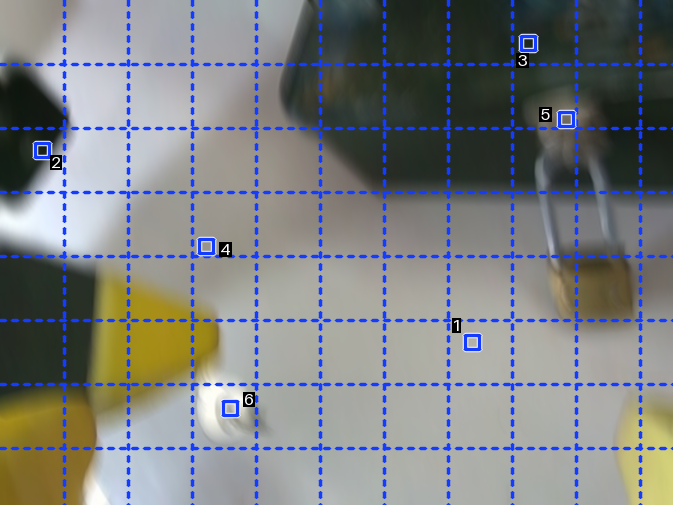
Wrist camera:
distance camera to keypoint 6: 7 inches
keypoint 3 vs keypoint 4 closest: keypoint 3
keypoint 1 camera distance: 10 inches
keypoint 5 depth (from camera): 7 inches
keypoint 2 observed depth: 8 inches
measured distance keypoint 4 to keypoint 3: 10 inches
